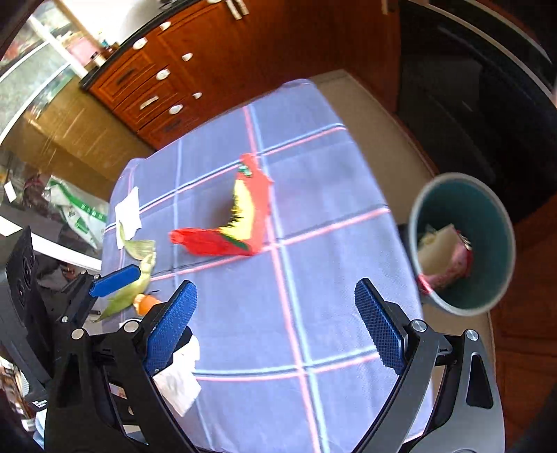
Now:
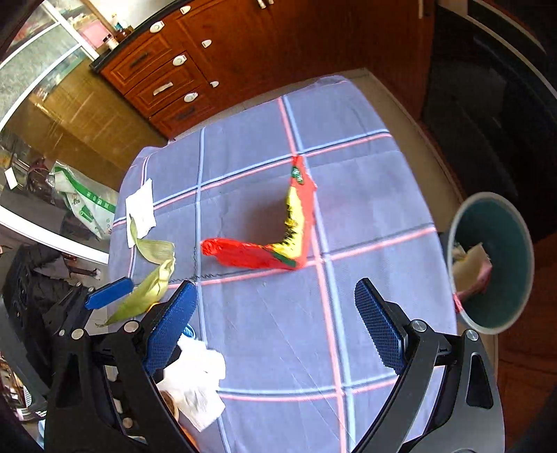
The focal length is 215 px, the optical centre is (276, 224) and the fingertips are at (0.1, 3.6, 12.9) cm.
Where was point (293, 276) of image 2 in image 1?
[252, 261]
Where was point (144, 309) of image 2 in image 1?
[131, 302]
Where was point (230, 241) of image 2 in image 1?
[193, 229]
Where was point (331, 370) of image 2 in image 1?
[290, 349]
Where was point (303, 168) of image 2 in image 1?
[254, 164]
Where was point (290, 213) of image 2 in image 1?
[236, 201]
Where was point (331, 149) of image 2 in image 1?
[288, 146]
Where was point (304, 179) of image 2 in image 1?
[254, 173]
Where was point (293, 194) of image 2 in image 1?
[240, 186]
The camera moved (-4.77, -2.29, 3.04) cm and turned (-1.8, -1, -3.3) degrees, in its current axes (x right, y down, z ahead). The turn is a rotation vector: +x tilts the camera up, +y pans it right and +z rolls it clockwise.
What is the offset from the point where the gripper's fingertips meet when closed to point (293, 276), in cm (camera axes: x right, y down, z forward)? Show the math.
Match in image 1: (252, 261)
Lens distortion: small
Without the rotation = (252, 261) rotated by (1.8, 1, 3.3) degrees = (254, 253)
Parallax in x = 254 - 293 = -39 px
Pixels from centre = 254 - 276 = -22 px
Depth = (focal length × move right - pixels from centre × move ahead) / parallax = (215 × (-4.77) - (-22) × 3.04) / (-39) = (-1025.55 - (-66.88)) / (-39) = -958.67 / (-39) = 24.6 cm
Right of the camera ≈ 2.1 cm
Down from the camera ≈ 6.1 cm
Offset = (right, down, depth) - fingertips = (2.1, 6.1, 24.6) - (0.1, 3.6, 12.9) = (2.0, 2.5, 11.7) cm
Between the fingers? no
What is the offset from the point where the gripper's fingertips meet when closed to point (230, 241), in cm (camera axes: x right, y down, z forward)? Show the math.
Match in image 1: (193, 229)
Lens distortion: too large to triangulate
Depth ≈ 19.8 cm
Right of the camera = (x - centre x) × depth / focal length = (230 - 276) × 19.8 / 215 = -4.2 cm
Down from the camera = (y - centre y) × depth / focal length = (241 - 224) × 19.8 / 215 = 1.6 cm
Offset = (right, down, depth) - fingertips = (-4.2, 1.6, 19.8) - (0.1, 3.6, 12.9) = (-4.3, -2.0, 6.9) cm
Between the fingers? no
